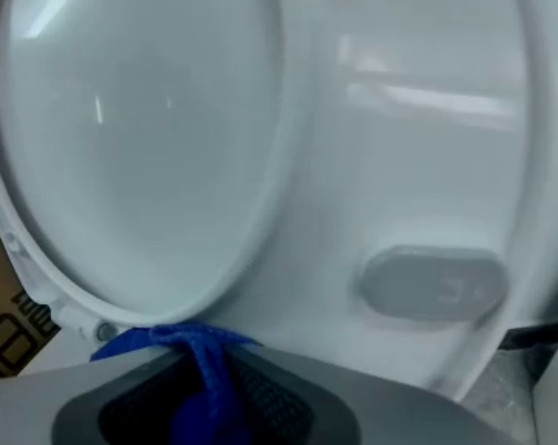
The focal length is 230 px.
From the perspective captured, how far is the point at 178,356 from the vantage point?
81mm

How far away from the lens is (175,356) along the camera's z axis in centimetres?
8.0

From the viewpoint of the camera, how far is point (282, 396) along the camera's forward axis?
0.07 metres

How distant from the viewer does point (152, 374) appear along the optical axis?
64 mm

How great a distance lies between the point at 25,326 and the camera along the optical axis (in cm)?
16.3

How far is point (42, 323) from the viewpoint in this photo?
0.19 m

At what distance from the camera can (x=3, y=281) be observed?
14.6 cm

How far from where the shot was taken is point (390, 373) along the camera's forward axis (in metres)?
0.12

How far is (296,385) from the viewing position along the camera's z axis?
0.222 ft

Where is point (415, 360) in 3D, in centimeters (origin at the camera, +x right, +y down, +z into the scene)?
(6.8, 6.3, 10.0)
